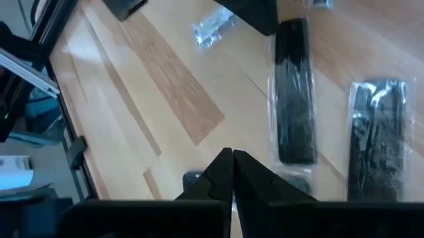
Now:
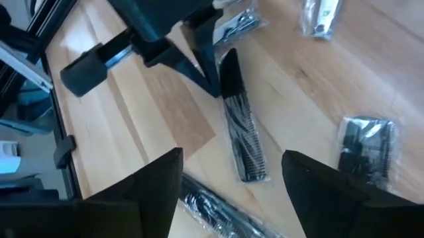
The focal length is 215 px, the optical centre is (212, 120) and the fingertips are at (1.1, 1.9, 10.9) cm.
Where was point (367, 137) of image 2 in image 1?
[378, 99]
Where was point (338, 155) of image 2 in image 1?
[351, 120]
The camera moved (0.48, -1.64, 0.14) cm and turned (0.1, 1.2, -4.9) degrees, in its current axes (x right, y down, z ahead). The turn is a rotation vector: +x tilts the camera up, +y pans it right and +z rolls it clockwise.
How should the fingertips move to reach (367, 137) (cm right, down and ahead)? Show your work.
In image 1: (378, 99)
Lens distortion: small
With the camera's turn undone = (378, 99) rotated by (-0.1, -1.2, 4.9) degrees = (372, 114)
Shift in y = 114 - 137 = -23 px
Pixels from centre = 114 - 120 = -6 px
Depth = (focal length · move down - pixels from centre · move ahead) / shift = (215 · (-1.64) - (-6) · 0.14) / (-23) = (-352.6 - (-0.84)) / (-23) = -351.76 / (-23) = 15.3 cm
Right of the camera ≈ 11.2 cm
Down from the camera ≈ 1.2 cm
From the fingertips = (right, down, depth) - fingertips = (11.2, 1.2, 15.3) - (1.1, 1.9, 10.9) = (10.1, -0.7, 4.4) cm
Between the fingers? no
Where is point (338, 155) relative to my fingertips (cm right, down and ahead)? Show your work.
In image 1: (351, 120)
Lens distortion: small
With the camera's turn undone = (351, 120) rotated by (-0.1, -1.2, 4.9) degrees = (344, 132)
Shift in y = 132 - 155 = -23 px
Pixels from centre = 132 - 120 = 12 px
Depth = (focal length · move down - pixels from centre · move ahead) / shift = (215 · (-1.64) - 12 · 0.14) / (-23) = (-352.6 - 1.68) / (-23) = -354.28 / (-23) = 15.4 cm
Right of the camera ≈ 9.2 cm
Down from the camera ≈ 2.5 cm
From the fingertips = (right, down, depth) - fingertips = (9.2, 2.5, 15.4) - (1.1, 1.9, 10.9) = (8.1, 0.6, 4.5) cm
Between the fingers? no
